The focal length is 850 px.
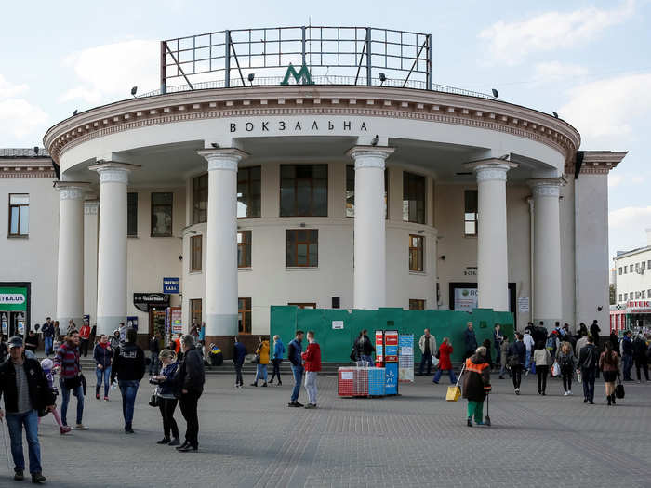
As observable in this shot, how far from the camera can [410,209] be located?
1410 inches

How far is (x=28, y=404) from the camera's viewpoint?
10.6 m

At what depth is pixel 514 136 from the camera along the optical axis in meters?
32.4

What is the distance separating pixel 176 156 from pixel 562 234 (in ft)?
60.8

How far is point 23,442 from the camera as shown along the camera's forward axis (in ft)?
43.5

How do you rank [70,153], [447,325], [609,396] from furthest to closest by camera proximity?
[70,153]
[447,325]
[609,396]

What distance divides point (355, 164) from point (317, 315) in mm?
5724

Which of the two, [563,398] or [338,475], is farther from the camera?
[563,398]

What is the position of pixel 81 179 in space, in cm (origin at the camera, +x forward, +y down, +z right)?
(3672, -277, -1052)

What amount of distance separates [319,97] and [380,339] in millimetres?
9046

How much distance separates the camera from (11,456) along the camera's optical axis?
12.2m

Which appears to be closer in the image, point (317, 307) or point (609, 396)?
point (609, 396)

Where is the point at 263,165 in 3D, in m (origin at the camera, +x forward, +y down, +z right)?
(34.34, -3.15, -2.49)

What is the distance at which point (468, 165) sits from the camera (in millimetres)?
32219

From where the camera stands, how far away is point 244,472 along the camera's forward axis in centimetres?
1096

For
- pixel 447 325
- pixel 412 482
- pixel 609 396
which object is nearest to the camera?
pixel 412 482

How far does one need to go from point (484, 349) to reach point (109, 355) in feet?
30.1

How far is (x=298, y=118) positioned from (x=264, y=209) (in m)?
5.71

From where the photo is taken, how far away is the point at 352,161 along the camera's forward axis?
33406mm

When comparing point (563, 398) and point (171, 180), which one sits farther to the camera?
point (171, 180)

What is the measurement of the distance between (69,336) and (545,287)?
77.9 feet

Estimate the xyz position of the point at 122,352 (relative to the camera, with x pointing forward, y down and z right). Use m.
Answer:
(14.96, 1.91, -3.57)

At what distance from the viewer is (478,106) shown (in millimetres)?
30719
